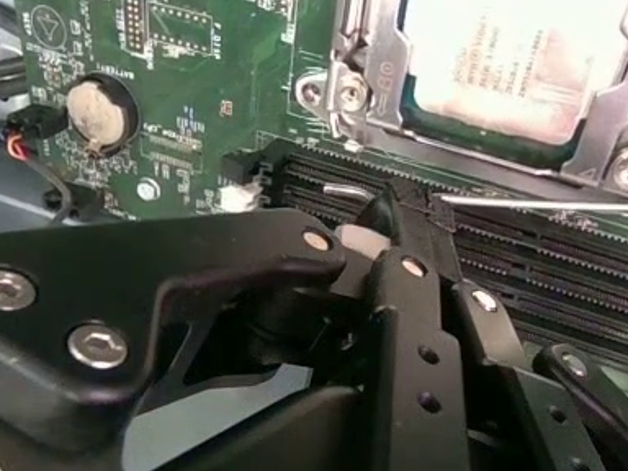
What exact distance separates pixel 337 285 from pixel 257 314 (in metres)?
0.01

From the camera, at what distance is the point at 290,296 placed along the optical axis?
10.5cm

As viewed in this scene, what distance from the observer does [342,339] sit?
111 millimetres

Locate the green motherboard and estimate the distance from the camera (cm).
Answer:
(169,18), 18.0 cm

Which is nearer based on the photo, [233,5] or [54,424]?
[54,424]

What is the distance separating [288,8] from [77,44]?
0.07 meters

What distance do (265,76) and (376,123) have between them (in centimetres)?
3.4

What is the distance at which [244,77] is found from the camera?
0.588ft

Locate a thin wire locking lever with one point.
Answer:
[563, 208]

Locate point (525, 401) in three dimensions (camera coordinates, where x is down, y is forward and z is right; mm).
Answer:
(24, 91, 30)

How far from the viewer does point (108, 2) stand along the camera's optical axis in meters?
0.18

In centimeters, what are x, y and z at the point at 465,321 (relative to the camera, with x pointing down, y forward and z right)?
(1.5, 11.4, 2.7)

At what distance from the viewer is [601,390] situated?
0.11 m

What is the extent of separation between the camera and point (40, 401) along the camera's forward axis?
66mm

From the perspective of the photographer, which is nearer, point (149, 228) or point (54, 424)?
point (54, 424)

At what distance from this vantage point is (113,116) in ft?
0.65

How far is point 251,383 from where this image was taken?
0.361 ft

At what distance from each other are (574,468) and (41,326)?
68 mm

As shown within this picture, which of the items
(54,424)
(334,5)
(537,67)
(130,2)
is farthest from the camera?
(130,2)
